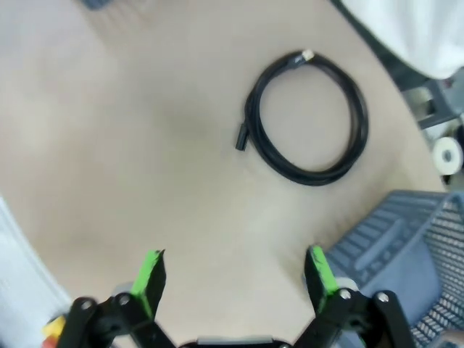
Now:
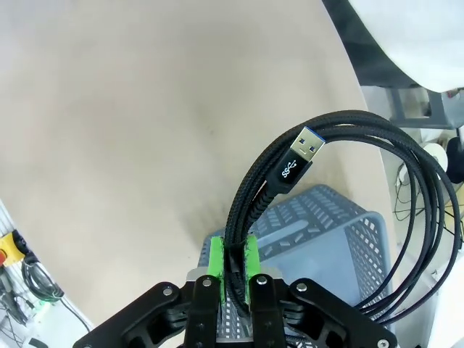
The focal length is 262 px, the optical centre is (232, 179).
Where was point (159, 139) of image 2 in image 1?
[241, 182]
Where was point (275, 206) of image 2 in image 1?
[362, 222]
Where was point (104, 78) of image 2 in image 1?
[170, 129]
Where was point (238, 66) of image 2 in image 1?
[302, 97]
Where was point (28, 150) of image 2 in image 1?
[85, 220]
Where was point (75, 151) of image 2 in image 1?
[147, 211]
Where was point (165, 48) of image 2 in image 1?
[229, 91]
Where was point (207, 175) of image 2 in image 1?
[295, 207]
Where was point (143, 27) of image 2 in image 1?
[201, 72]
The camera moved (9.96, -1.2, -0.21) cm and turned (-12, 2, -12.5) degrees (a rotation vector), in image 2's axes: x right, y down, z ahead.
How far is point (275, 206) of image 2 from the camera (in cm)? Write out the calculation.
Match in image 1: (362, 222)
Lens distortion: too large to triangulate
Depth: about 34.3 cm
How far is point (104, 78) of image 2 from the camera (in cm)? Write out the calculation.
Match in image 1: (170, 129)
Lens distortion: too large to triangulate
Depth: about 29.4 cm
